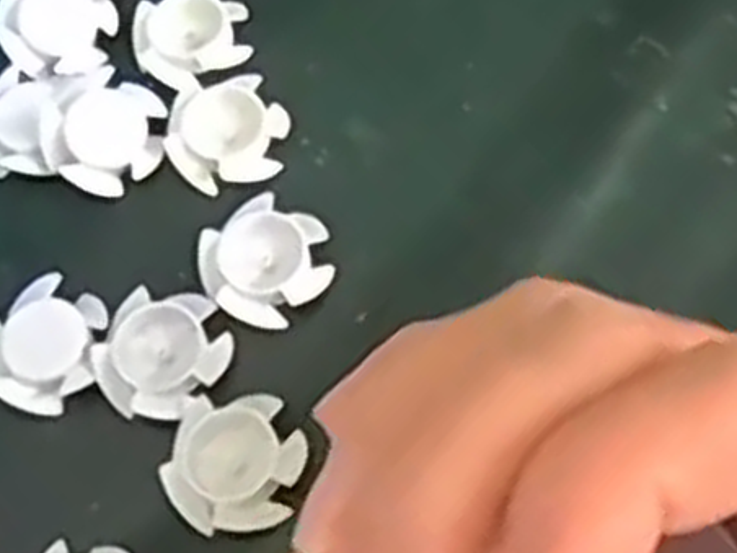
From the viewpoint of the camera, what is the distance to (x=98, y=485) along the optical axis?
0.385 m

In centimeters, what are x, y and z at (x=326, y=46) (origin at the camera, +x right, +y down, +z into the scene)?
(-1.5, -8.2, 44.6)

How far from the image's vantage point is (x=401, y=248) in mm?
413

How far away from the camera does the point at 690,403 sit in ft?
0.494

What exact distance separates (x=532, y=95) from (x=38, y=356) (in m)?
0.182

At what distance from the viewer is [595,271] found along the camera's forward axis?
0.405m

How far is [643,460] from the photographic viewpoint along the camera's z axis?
148 millimetres

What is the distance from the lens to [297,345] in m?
0.400

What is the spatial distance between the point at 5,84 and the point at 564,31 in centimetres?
19.5

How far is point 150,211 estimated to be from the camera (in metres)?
0.419

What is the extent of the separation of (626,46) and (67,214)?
19.7 cm

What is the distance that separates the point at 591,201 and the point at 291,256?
9.8 cm

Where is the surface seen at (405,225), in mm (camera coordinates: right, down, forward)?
(12, -17, 416)

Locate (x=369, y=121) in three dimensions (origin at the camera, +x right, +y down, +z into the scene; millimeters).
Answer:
(0, -53, 434)

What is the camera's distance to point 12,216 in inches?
16.75

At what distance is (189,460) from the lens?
0.376 meters
